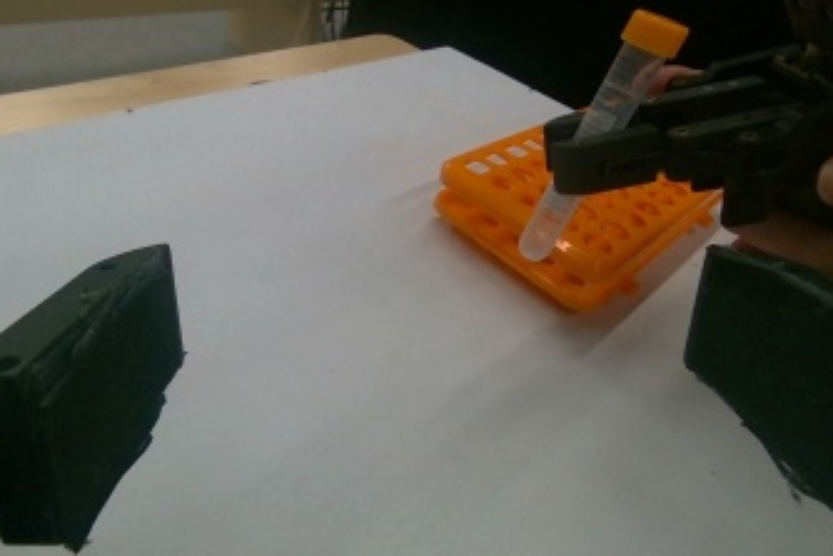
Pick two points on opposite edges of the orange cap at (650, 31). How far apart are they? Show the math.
Actual size ≈ 2.0 cm
Edges: (629, 22), (680, 44)
Size in pixels = √((680 - 629)² + (44 - 22)²) = 56 px
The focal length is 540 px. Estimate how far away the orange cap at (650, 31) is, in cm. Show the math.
Depth = focal length × actual size / size in pixels = 540 × 2.0 / 56 = 19.3 cm
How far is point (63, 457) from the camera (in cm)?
6.4
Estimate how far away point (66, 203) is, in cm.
32.7
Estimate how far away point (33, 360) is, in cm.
6.0
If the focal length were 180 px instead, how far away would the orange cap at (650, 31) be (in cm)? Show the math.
Depth = focal length × actual size / size in pixels = 180 × 2.0 / 56 = 6.4 cm
